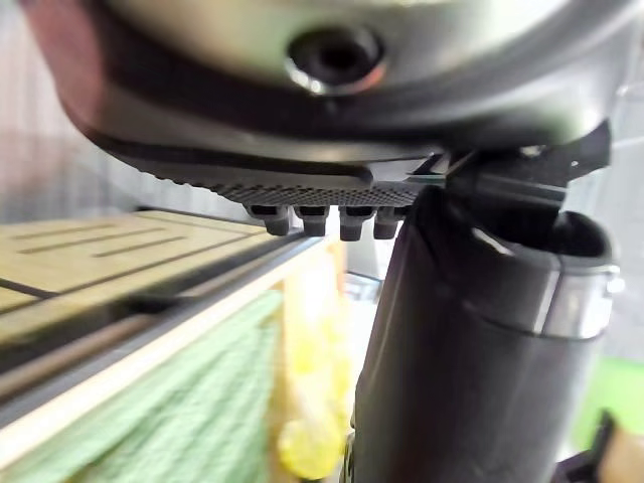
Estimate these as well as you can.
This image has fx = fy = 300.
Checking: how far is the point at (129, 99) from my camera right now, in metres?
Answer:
0.048
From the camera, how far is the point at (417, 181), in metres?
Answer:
0.068
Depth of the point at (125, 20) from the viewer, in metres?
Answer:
0.040
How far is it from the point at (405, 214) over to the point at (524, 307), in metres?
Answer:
0.063
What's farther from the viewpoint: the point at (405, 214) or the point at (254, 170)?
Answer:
point at (405, 214)
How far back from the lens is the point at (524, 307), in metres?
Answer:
0.047
